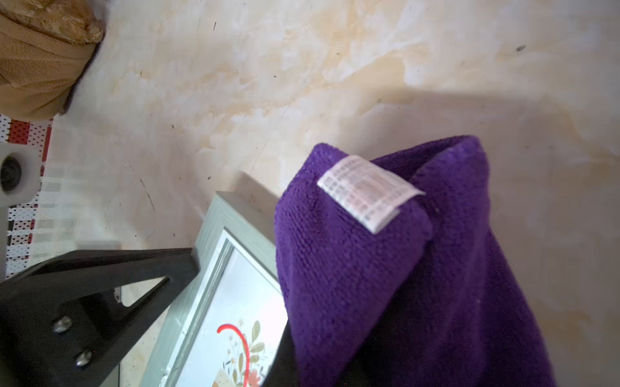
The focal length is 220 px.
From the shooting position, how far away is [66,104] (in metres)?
0.376

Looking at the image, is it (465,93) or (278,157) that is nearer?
(465,93)

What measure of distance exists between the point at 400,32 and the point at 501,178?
0.086m

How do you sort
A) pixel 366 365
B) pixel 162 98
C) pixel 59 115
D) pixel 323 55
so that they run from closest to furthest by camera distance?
1. pixel 366 365
2. pixel 323 55
3. pixel 162 98
4. pixel 59 115

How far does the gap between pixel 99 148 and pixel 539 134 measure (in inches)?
17.22

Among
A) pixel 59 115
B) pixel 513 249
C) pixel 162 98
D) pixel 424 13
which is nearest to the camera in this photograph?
pixel 513 249

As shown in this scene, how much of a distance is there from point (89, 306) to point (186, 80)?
184 mm

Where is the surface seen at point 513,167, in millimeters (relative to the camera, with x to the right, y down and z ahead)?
(86, -9, 92)

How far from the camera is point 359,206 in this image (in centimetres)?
6.5

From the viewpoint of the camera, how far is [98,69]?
1.055ft

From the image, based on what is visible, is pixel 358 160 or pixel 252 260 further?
pixel 252 260

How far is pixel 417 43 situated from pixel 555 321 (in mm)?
128

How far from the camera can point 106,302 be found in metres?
0.139

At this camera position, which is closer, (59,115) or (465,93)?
(465,93)

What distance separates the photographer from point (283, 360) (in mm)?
62

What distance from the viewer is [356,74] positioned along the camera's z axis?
0.421 feet

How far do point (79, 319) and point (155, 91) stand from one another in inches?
8.20

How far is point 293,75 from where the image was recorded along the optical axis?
150 millimetres

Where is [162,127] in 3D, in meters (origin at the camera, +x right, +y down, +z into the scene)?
(-0.153, -0.062, 0.224)

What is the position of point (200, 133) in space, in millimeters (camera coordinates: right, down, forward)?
(-98, -48, 193)

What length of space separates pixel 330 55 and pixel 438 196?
0.365 feet

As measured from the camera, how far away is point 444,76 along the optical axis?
0.349 feet

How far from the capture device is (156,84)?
0.237m
